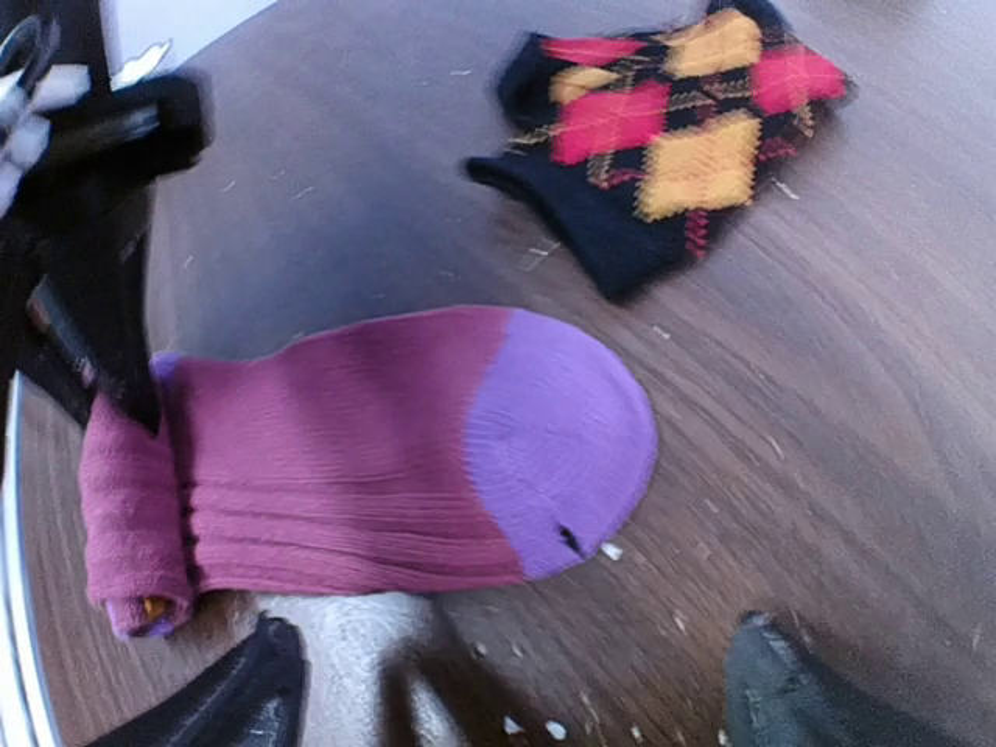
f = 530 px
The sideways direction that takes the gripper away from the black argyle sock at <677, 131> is left.
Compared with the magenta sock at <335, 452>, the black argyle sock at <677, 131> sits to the right in the photo.
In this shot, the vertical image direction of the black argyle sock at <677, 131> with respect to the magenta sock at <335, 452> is up.
